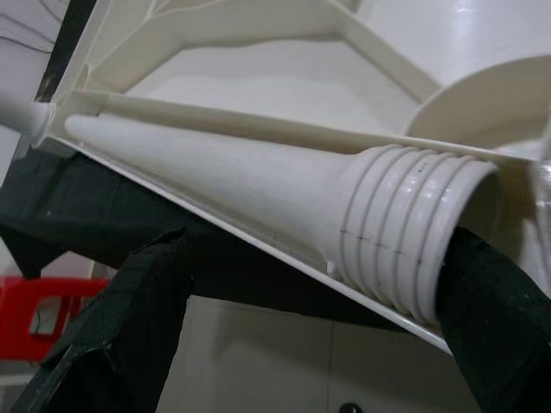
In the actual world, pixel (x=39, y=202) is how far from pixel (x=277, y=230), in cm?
Approximately 45.1 centimetres.
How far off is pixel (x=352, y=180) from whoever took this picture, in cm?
Roughly 8.9 centimetres.
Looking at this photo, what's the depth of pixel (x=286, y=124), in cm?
It's roughly 13.9 centimetres from the lens.
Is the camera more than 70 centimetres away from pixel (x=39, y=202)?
No.
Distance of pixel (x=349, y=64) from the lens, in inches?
Estimated at 5.8 inches.
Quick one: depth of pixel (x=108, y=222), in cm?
31.5 centimetres or so.
